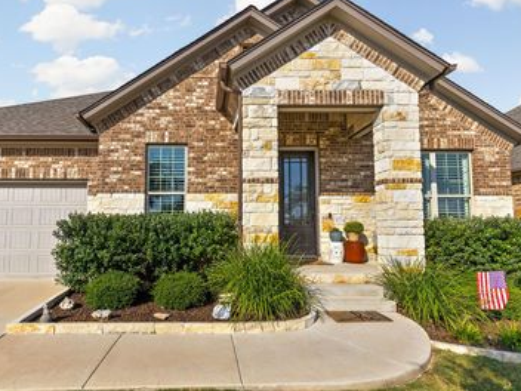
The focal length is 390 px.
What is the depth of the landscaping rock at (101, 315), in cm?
592.6
